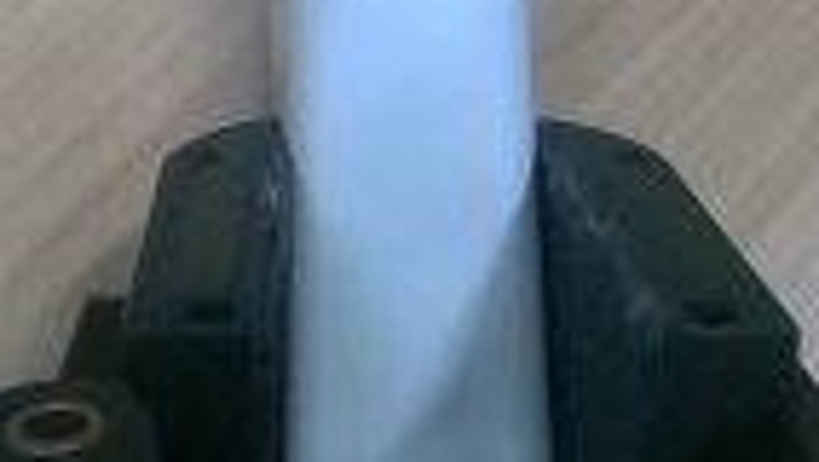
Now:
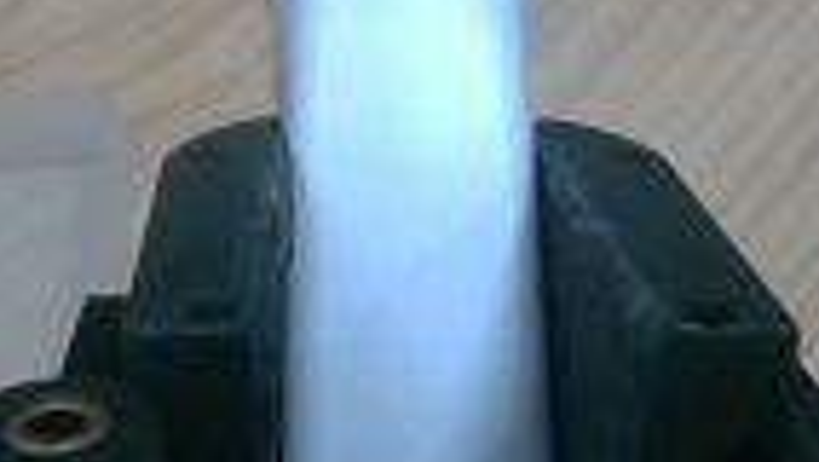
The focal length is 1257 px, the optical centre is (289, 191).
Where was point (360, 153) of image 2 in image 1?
moved
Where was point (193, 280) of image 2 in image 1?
on the gripper
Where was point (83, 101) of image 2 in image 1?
out of view
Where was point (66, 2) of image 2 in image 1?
out of view
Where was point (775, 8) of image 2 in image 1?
out of view
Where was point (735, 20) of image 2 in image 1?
out of view
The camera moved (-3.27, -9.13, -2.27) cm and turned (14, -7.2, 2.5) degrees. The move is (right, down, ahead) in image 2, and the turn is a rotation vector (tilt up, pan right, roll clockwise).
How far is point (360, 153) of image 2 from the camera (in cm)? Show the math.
Same point in image 1: it moved, so can't triangulate
Depth by eye ≈ 9.5 cm
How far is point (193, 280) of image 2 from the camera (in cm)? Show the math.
Same point in image 1: it moves with the camera, so can't triangulate
Depth by eye ≈ 8.0 cm
